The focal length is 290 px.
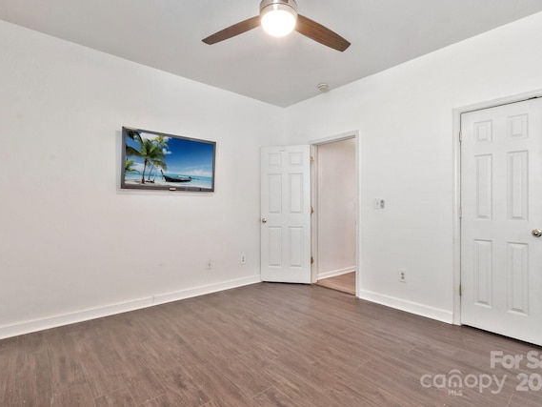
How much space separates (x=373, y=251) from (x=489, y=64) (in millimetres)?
2236

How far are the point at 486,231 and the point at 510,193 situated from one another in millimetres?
399

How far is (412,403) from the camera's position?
1667 mm

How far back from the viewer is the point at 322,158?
4.61 m

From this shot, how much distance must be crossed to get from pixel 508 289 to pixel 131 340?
338 centimetres

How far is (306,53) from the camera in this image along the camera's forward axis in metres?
3.06

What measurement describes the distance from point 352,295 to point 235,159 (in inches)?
98.6

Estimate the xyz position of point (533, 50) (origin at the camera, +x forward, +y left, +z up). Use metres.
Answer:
(2.33, -2.24, 1.30)

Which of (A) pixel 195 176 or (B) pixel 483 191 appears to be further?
(A) pixel 195 176

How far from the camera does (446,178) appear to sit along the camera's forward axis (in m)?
2.86

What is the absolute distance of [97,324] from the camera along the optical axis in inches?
115

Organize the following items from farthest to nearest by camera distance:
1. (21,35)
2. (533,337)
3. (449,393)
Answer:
(21,35) → (533,337) → (449,393)

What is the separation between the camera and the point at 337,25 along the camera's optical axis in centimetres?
255

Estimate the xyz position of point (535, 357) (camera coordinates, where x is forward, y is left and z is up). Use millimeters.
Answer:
(2127, -2062, -1201)

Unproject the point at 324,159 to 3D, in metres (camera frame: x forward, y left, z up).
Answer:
(4.65, -0.88, 0.72)

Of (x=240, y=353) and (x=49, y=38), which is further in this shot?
(x=49, y=38)

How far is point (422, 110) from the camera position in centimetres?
305

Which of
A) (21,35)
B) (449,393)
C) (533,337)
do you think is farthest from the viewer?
(21,35)

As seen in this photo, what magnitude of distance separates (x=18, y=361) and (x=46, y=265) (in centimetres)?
88

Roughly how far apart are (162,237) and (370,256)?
2578mm

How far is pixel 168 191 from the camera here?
3.58 m

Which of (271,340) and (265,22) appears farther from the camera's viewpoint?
(271,340)

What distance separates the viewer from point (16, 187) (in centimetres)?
273
